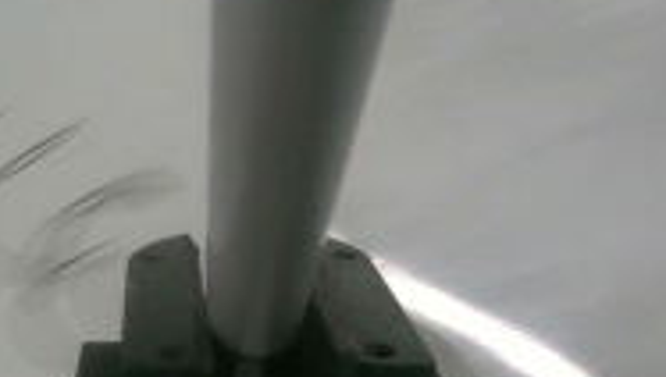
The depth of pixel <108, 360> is 0.082 m.
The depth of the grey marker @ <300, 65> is 0.054 m.
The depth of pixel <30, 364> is 0.137 m.
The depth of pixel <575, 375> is 0.105 m.
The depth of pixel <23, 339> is 0.140 m.
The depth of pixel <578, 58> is 0.123 m.
